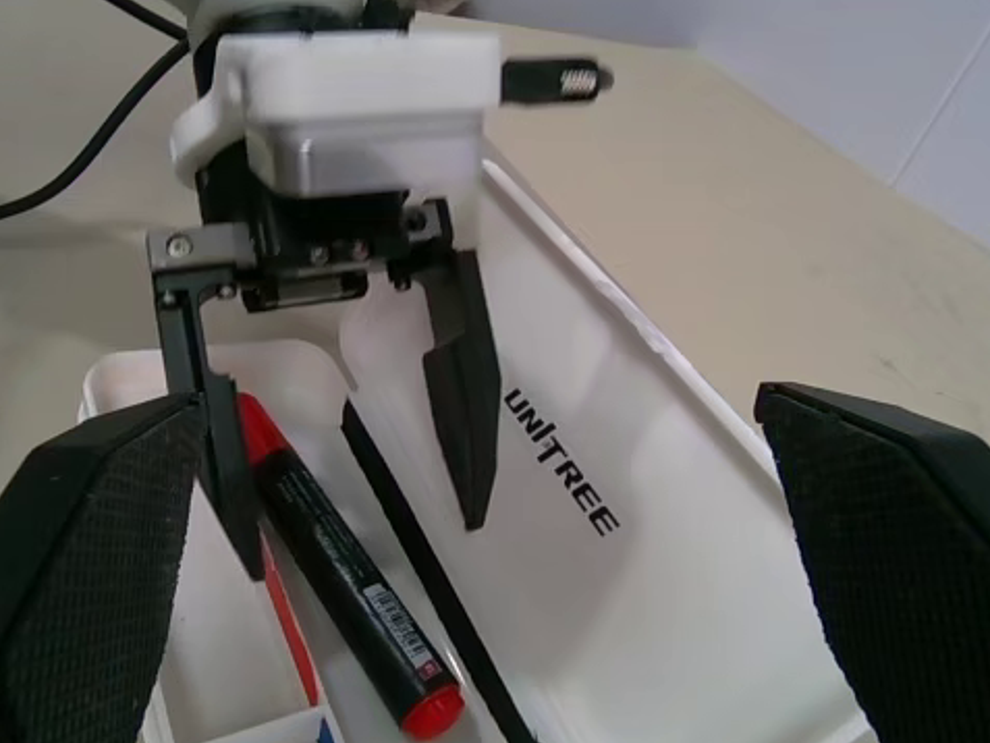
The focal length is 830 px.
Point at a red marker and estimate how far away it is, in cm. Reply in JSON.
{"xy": [405, 671], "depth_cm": 21.3}
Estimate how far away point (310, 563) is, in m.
0.238
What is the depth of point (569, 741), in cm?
21.4
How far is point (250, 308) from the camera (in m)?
0.217
